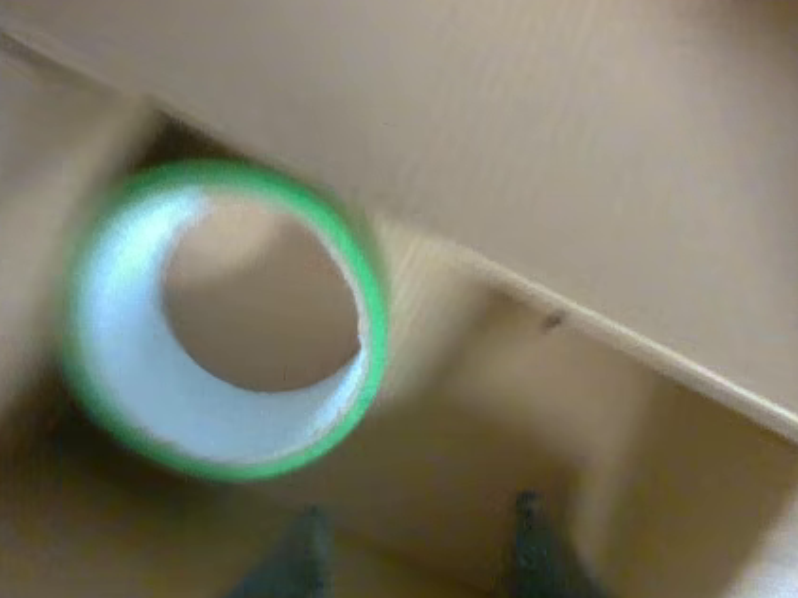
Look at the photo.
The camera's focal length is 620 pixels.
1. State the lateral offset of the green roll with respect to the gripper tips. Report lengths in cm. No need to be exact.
The sideways correction needed to align the end effector with the green roll is 6 centimetres left.
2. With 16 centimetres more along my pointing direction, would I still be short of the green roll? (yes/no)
No.
